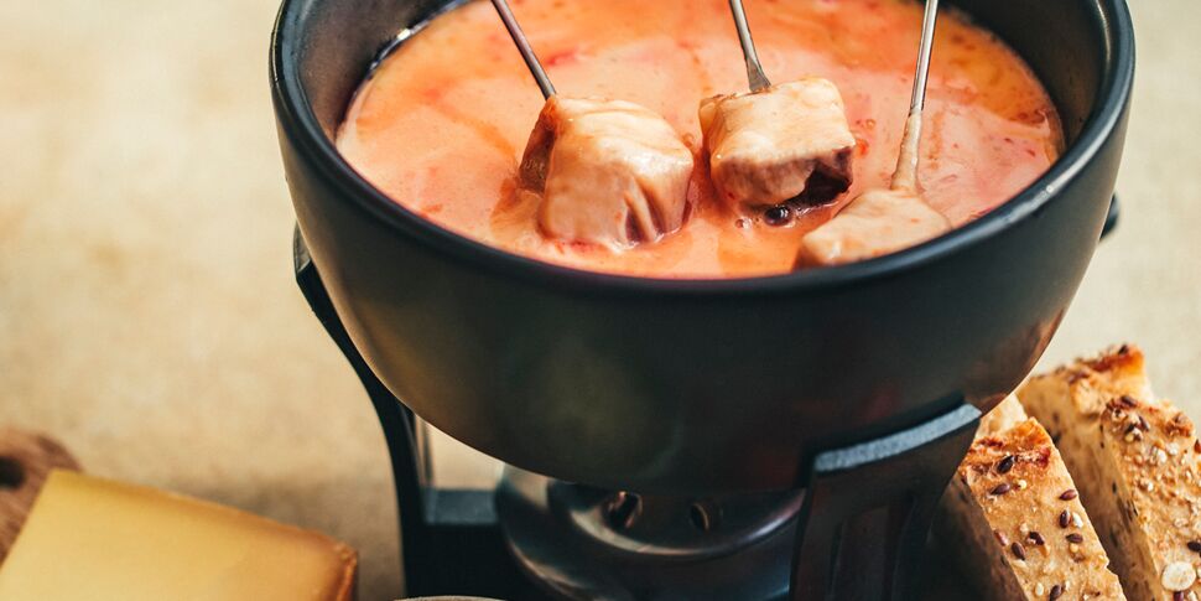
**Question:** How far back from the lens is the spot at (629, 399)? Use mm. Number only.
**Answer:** 397

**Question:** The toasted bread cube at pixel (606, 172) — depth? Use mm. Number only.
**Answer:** 423

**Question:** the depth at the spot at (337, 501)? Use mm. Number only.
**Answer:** 621

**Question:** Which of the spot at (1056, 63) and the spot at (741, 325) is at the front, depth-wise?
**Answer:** spot at (741, 325)

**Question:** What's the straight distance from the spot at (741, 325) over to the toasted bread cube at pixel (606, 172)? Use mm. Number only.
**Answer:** 56

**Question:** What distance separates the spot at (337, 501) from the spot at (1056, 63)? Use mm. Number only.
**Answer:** 265

